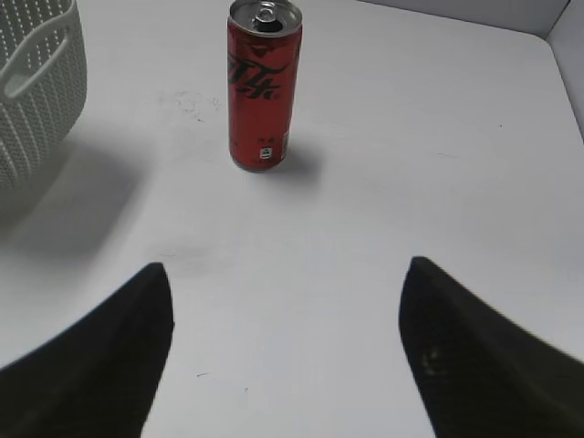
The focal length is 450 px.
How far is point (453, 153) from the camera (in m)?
0.456
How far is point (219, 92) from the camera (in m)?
0.476
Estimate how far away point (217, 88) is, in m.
0.480
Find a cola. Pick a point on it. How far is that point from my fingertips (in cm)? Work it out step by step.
Where the fingertips would meet: pixel (289, 296), depth ≈ 12.1 cm
Cola: pixel (263, 87), depth ≈ 34.1 cm
Forward = object depth − fingertip depth = 34.1 − 12.1 = 22.0 cm
Right of the fingertips ≈ -2.2 cm
Down from the fingertips ≈ -11.3 cm
Straight-line distance = √(forward² + right² + down²) = √(22.0² + (-2.2)² + (-11.3)²) = 24.8 cm
